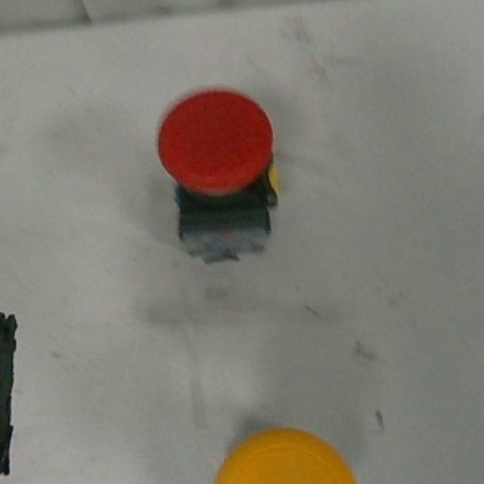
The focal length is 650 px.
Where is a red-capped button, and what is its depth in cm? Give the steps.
Pixel: (218, 136)
Endpoints: (157, 142), (272, 142)
Size in the image = 272 - 157 = 115 px
True size ≈ 3.7 cm
Distance from the camera = focal length * true size / size in the image = 650 * 3.7 / 115 = 20.9 cm
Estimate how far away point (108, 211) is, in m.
0.285
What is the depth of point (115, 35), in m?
0.329
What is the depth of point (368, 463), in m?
0.233
